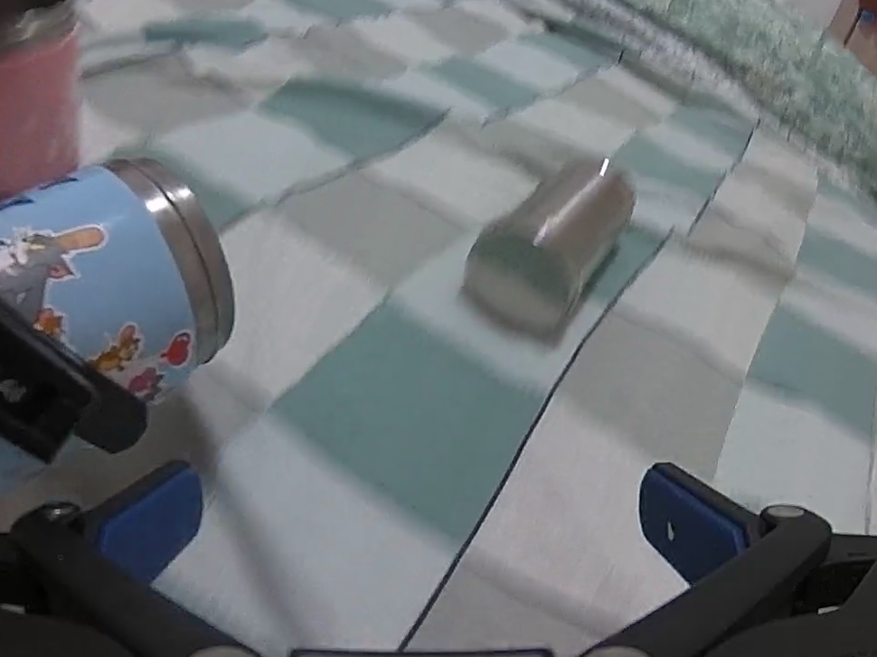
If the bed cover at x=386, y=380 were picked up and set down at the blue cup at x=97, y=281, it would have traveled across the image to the left.
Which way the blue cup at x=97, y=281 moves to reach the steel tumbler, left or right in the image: right.
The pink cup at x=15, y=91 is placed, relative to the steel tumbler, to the left in this shot.
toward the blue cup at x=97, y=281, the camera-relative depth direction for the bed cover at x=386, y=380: closer
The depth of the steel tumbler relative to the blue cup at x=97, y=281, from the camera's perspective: farther.
